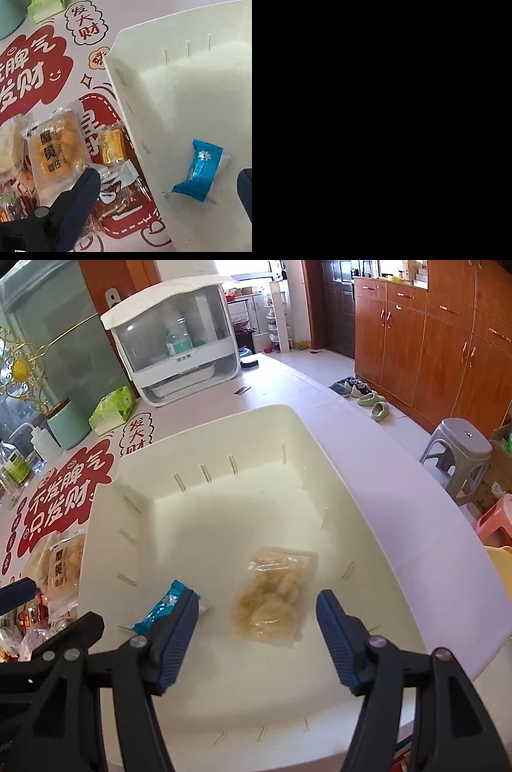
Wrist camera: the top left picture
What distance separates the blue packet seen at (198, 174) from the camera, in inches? ~7.7 in
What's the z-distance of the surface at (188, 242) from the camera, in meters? ~0.189 m
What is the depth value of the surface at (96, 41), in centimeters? ~37.1 cm
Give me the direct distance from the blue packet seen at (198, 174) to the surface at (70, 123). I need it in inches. ~6.5 in
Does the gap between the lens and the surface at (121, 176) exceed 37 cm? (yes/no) no
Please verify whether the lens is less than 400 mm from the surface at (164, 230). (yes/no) yes
